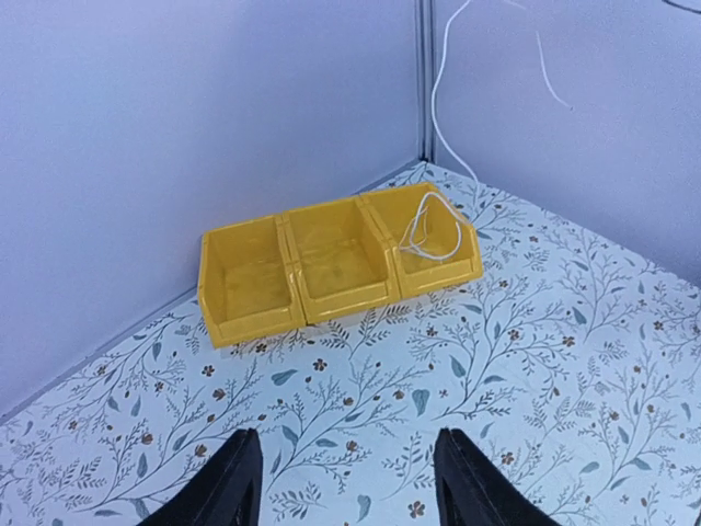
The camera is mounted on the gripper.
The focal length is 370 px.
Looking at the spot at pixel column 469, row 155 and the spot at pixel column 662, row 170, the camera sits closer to the spot at pixel column 662, row 170.
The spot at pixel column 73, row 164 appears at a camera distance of 365 millimetres.
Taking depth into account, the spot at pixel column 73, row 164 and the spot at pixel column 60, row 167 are 18 millimetres apart.
